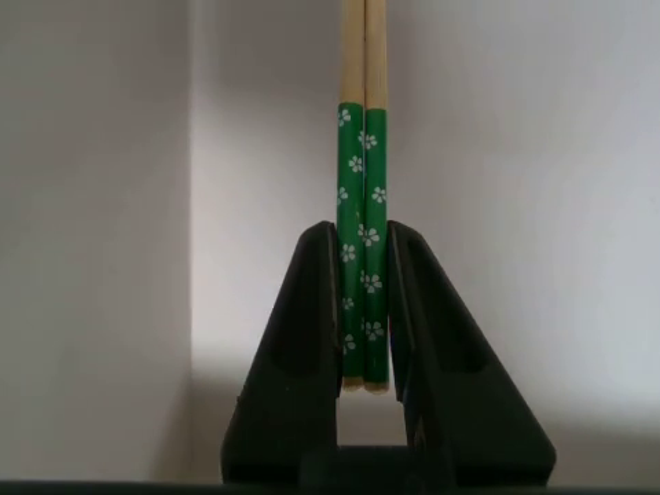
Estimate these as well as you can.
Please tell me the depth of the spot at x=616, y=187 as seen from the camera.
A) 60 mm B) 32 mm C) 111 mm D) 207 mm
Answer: D
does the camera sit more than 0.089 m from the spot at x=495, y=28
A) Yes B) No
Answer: A
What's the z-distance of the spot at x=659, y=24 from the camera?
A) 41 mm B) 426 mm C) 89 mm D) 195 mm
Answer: D
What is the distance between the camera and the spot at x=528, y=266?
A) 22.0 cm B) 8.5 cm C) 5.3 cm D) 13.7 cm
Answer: A
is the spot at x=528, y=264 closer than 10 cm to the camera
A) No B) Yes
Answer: A
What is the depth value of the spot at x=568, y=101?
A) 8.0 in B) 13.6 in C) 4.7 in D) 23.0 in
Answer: A
